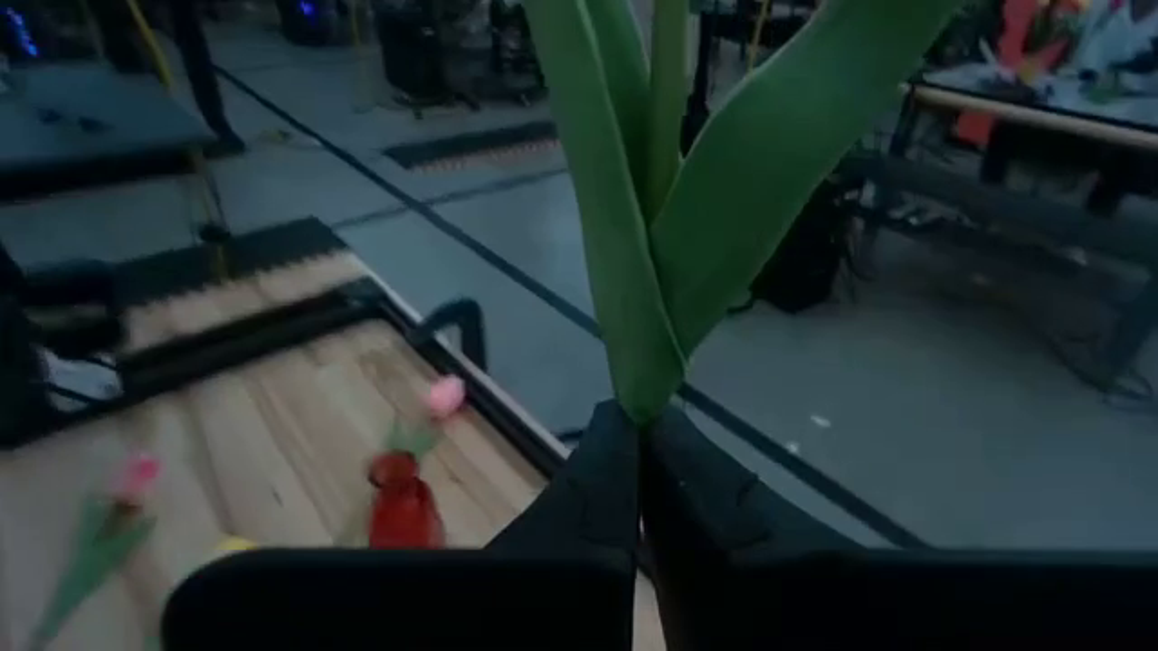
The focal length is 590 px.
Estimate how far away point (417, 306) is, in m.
2.275
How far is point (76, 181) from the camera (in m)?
0.794
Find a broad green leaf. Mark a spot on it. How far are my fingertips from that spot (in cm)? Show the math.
Where the fingertips would meet: pixel (641, 429), depth ~ 10.9 cm
Broad green leaf: pixel (798, 111), depth ~ 10.2 cm
Ahead = object depth - fingertip depth = 10.2 - 10.9 = -0.7 cm
Right of the fingertips ~ 2.7 cm
Down from the fingertips ~ -5.6 cm
Straight-line distance = sqrt(ahead**2 + right**2 + down**2) = sqrt((-0.7)**2 + 2.7**2 + (-5.6)**2) = 6.3 cm
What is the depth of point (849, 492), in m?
1.639
